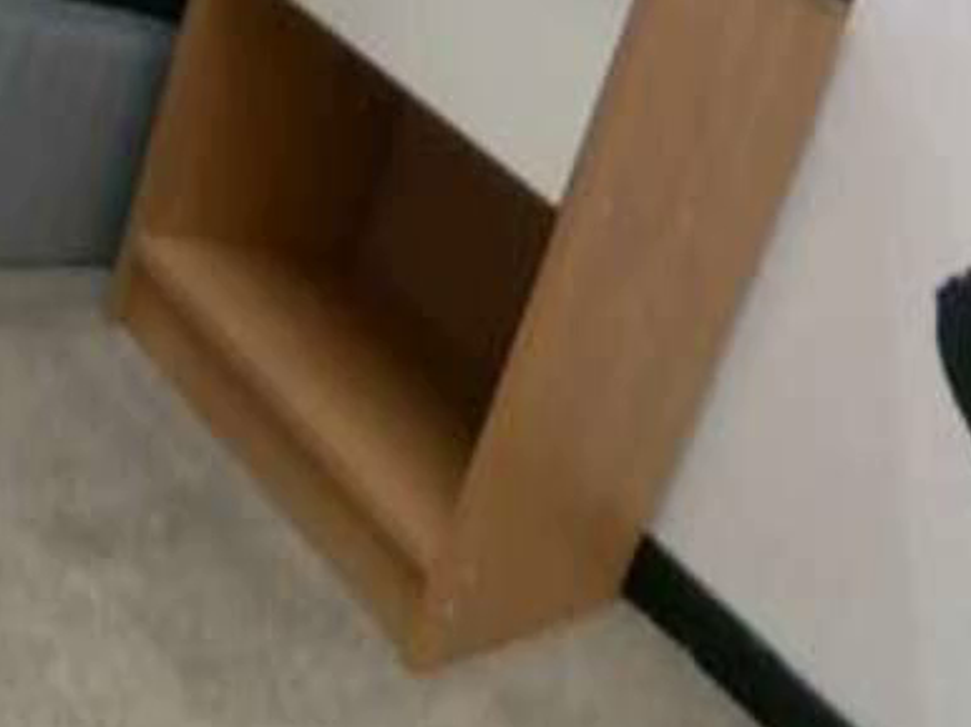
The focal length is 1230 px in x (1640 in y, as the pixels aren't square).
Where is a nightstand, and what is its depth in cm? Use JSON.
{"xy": [456, 220], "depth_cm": 122.8}
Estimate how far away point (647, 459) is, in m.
1.038
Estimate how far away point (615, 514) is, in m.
1.024
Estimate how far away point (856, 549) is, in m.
0.997
